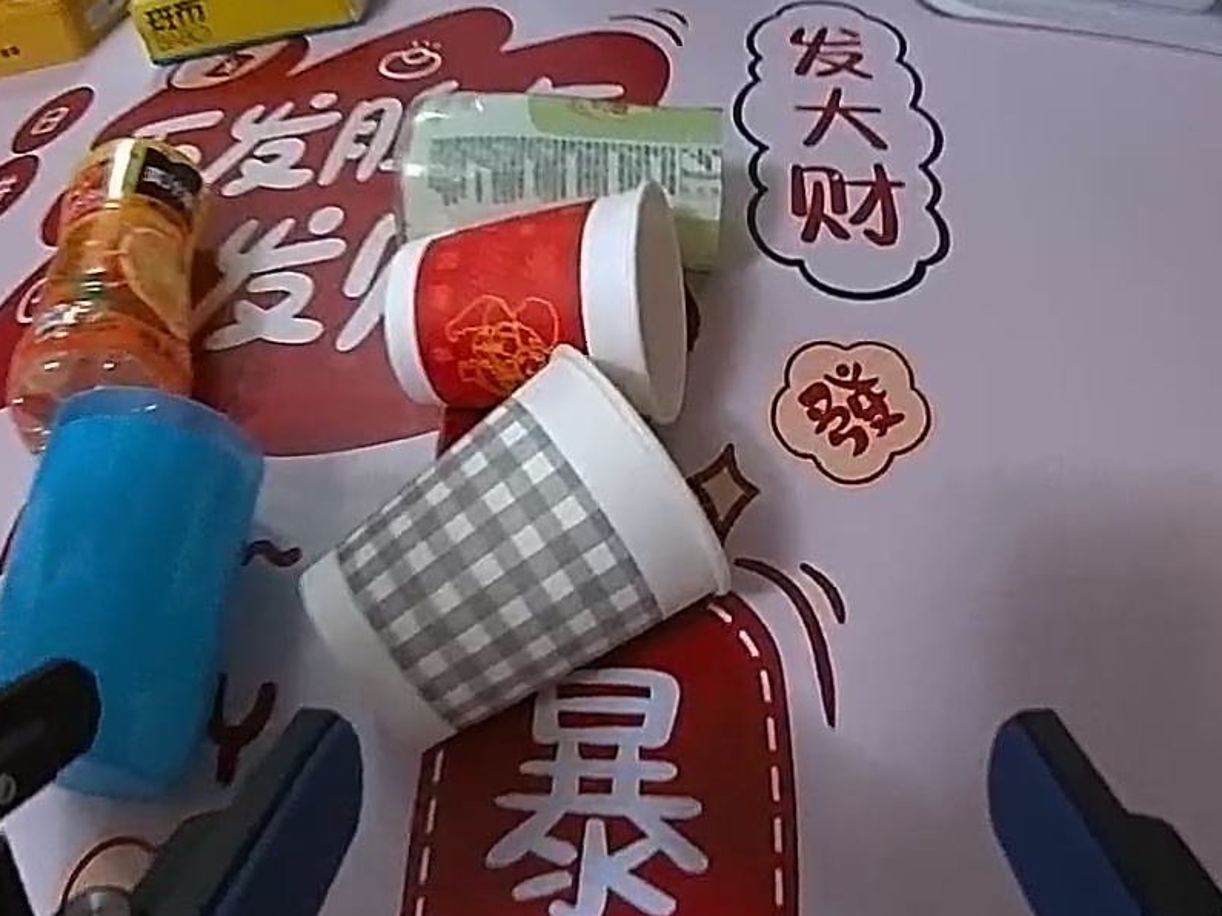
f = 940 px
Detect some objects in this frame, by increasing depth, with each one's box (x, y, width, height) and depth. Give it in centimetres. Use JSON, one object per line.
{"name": "gray checkered paper cup", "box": [301, 347, 429, 405], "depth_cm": 19.8}
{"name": "red paper cup", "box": [384, 183, 303, 240], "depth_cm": 24.9}
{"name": "orange juice bottle", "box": [8, 138, 196, 314], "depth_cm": 25.3}

